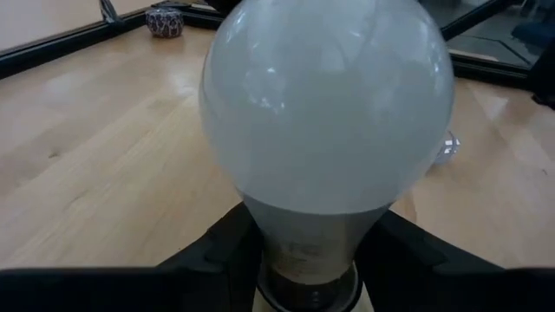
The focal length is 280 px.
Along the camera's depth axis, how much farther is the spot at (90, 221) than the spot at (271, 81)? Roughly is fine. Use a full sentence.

Seen from the camera, the spot at (90, 221) lies further off than the spot at (271, 81) by about 14cm.

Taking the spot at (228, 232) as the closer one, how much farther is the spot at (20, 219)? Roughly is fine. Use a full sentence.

The range offset of the spot at (20, 219) beyond the spot at (228, 232) is 12cm.

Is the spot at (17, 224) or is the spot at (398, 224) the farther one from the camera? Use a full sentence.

Between the spot at (17, 224) and the spot at (398, 224), the object deeper in the scene is the spot at (17, 224).

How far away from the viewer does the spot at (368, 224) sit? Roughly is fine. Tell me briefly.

Measured from the camera, the spot at (368, 224) is 7cm away.

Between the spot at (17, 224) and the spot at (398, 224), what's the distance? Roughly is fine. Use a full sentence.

The distance of the spot at (17, 224) from the spot at (398, 224) is about 24cm.

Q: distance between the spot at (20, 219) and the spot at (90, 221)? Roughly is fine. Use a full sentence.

The spot at (90, 221) lies at a distance from the spot at (20, 219) of about 4cm.

